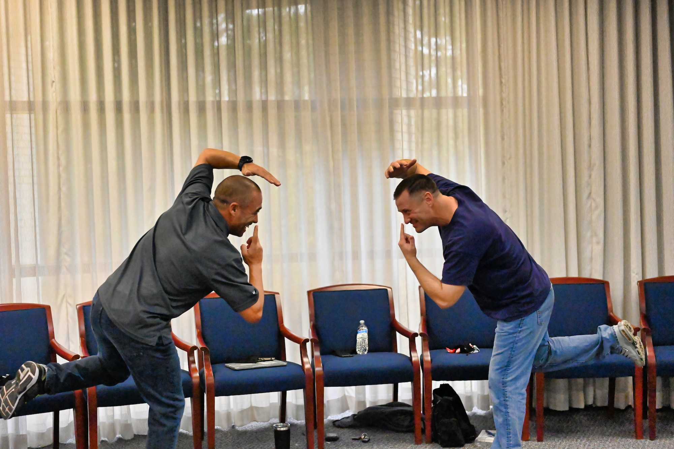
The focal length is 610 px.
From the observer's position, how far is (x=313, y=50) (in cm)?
474

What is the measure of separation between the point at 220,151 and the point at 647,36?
3526 mm

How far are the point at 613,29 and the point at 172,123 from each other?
3.48 m

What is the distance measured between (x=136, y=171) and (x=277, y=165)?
1.06 m

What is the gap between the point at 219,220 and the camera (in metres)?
2.78

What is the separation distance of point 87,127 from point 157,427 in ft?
8.54

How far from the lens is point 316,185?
15.7 ft

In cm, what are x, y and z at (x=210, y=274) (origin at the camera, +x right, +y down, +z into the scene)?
(-55, 22, 267)

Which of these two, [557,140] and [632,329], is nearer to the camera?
[632,329]

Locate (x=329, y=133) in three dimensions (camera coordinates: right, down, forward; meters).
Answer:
(-0.06, -0.70, 4.73)

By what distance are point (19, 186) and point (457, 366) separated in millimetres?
3329

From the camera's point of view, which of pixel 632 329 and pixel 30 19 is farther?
pixel 30 19

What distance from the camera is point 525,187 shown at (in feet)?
15.7

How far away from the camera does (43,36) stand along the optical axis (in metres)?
4.46

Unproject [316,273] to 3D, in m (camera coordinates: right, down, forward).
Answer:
(-0.16, 0.37, 4.71)

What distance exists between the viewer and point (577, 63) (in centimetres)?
478

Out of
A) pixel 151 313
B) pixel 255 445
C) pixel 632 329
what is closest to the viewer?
pixel 151 313

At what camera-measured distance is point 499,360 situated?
9.79ft

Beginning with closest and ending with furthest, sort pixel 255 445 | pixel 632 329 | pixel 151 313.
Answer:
1. pixel 151 313
2. pixel 632 329
3. pixel 255 445

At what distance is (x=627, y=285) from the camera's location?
476 cm

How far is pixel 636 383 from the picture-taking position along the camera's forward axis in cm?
396

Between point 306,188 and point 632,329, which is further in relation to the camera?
point 306,188

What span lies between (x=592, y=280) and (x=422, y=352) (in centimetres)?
149
